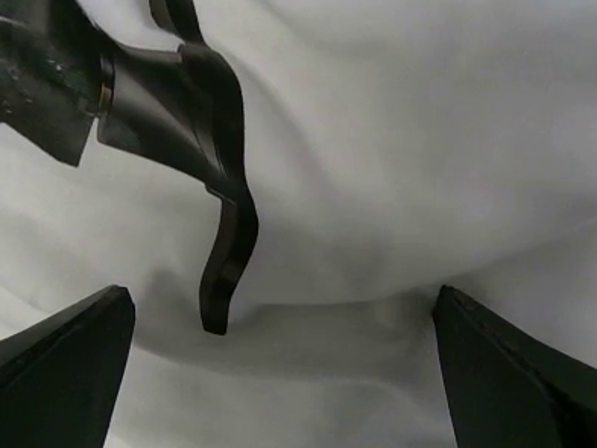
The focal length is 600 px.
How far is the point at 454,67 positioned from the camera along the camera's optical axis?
126mm

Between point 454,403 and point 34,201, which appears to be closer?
point 454,403

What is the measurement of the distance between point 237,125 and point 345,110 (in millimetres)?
26

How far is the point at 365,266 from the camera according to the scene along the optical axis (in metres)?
0.147

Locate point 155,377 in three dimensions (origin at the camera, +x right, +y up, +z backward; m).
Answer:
(-0.042, -0.045, -0.175)

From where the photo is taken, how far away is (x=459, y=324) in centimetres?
13.1

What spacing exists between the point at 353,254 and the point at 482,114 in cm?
4.5

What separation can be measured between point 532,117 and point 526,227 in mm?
25

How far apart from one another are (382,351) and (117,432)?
9.1 centimetres

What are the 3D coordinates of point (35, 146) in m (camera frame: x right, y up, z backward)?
(-0.067, 0.020, -0.153)

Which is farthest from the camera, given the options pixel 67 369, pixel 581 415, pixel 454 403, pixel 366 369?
pixel 366 369

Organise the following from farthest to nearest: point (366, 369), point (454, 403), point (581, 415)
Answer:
point (366, 369) > point (454, 403) > point (581, 415)

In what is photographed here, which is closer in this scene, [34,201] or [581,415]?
[581,415]

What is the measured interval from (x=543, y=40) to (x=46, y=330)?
113 mm

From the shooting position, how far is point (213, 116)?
140 millimetres

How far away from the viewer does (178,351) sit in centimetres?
16.9

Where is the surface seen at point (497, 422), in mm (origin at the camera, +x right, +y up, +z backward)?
(35, -35, -104)

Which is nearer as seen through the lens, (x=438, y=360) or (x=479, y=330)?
(x=479, y=330)

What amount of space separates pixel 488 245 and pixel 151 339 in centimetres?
9.6

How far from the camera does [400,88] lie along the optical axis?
13.0 centimetres

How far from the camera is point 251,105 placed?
138 millimetres

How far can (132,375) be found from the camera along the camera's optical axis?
0.579ft

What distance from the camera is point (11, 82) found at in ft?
0.477
